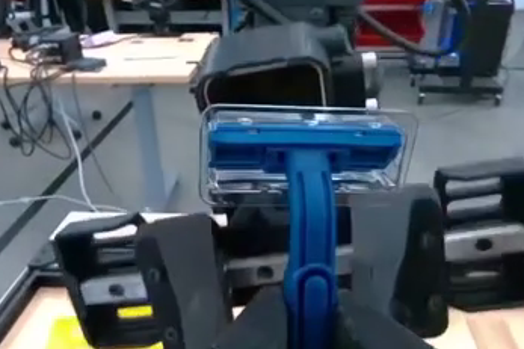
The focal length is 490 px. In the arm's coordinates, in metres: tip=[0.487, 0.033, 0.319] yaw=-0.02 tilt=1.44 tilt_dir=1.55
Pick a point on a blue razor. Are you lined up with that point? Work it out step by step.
Blue razor: pixel (302, 201)
Spot straight below the gripper: (309, 315)
Gap right in the picture ≈ -0.001 m
Gap up in the picture ≈ 0.005 m
Picture right, in the arm's axes = (cos(yaw), sin(yaw)) = (cos(-0.02), sin(-0.02)) = (1.000, -0.020)
Picture up, in the arm's axes = (-sin(yaw), cos(yaw)) = (0.020, 1.000)
Move = gap right · picture right + gap up · picture up = -0.001 · (1.000, -0.020) + 0.005 · (0.020, 1.000) = (-0.001, 0.005) m
New position = tip + move = (0.487, 0.033) + (-0.001, 0.005) = (0.486, 0.038) m
Distance to move = √((-0.001)² + 0.005²) = 0.005 m
Lined up (within 0.02 m)? 0.005 < 0.02, so yes
